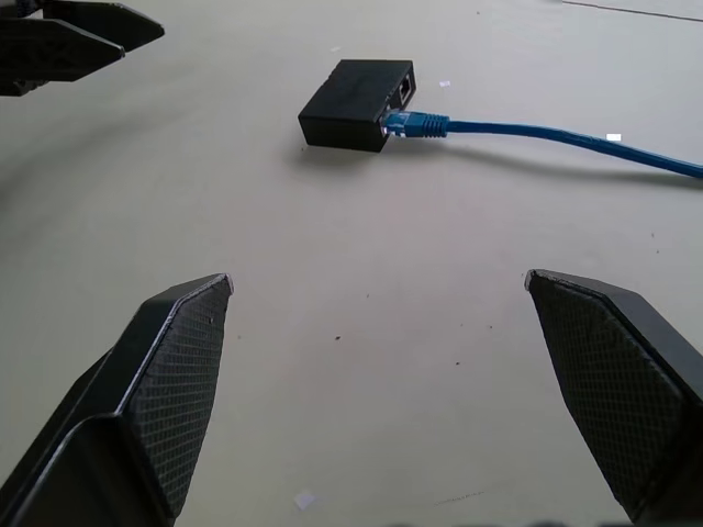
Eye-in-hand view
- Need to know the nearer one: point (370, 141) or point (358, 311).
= point (358, 311)
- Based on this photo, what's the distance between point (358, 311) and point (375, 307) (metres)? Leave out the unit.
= 0.007
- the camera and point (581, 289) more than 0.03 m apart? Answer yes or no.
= Yes
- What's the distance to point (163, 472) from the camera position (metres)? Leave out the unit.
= 0.064
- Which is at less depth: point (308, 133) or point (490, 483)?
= point (490, 483)
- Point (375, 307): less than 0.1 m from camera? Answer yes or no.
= No
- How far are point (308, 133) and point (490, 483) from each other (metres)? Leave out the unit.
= 0.197
